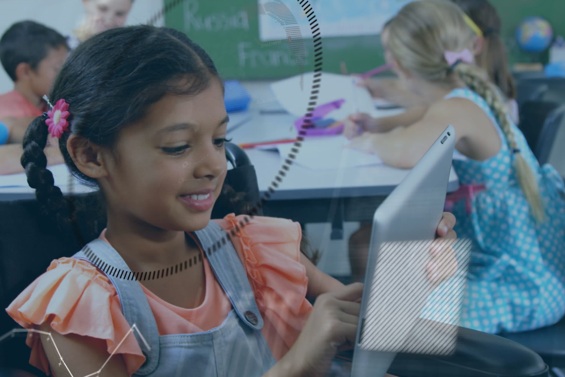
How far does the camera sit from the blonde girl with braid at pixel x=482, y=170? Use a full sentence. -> From where the picture was taken, the blonde girl with braid at pixel x=482, y=170 is about 149.3 centimetres away.
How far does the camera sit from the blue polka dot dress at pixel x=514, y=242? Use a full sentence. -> From where the picture was taken, the blue polka dot dress at pixel x=514, y=242 is about 146.1 centimetres away.
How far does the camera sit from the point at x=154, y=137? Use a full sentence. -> From where the picture was taken, the point at x=154, y=137 is about 89.3 centimetres away.
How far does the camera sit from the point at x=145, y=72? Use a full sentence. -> From where the picture was taken, the point at x=145, y=72 is about 89.3 centimetres away.
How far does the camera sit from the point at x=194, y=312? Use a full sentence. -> From where the picture was taken, the point at x=194, y=312 is about 96.3 centimetres away.
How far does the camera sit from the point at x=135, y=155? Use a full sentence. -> From where the picture was taken, the point at x=135, y=155 is about 90.4 centimetres away.
